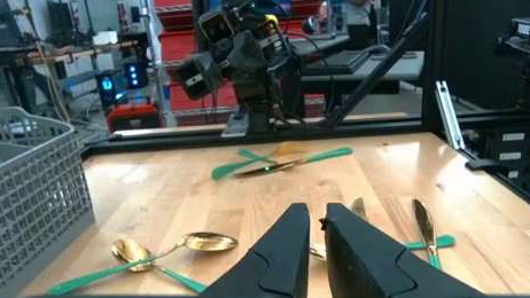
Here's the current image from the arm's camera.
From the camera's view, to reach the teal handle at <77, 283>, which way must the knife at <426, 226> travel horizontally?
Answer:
left
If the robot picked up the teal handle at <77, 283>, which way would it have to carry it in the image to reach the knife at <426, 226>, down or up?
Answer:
up
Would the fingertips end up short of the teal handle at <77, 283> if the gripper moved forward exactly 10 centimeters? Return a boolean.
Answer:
true
